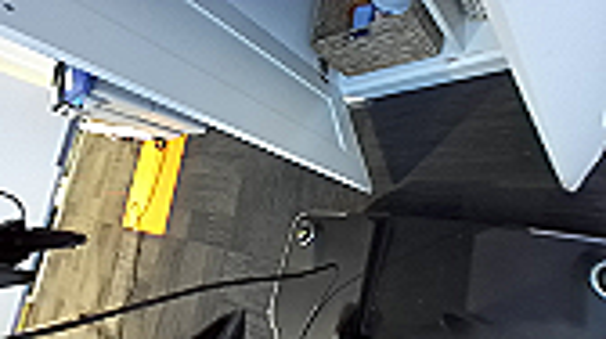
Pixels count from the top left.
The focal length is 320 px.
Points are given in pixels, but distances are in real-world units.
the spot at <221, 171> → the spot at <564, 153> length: 1303 mm.
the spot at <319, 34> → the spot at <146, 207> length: 1546 mm.
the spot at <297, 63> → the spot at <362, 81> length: 247 mm.
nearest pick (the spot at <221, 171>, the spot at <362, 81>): The spot at <362, 81>.
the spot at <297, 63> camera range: 929 mm.
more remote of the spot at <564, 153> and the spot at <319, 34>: The spot at <319, 34>.
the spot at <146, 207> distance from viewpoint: 1961 mm.
